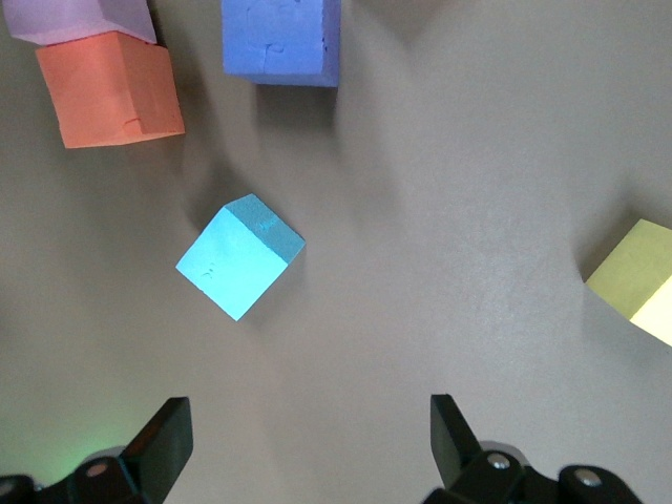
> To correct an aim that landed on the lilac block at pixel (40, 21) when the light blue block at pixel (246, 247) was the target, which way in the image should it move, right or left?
right
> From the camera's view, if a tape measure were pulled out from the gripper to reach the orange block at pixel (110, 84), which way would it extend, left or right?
left
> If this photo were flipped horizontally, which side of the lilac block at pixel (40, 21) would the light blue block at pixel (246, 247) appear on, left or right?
left
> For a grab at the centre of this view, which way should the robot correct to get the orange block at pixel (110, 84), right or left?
left
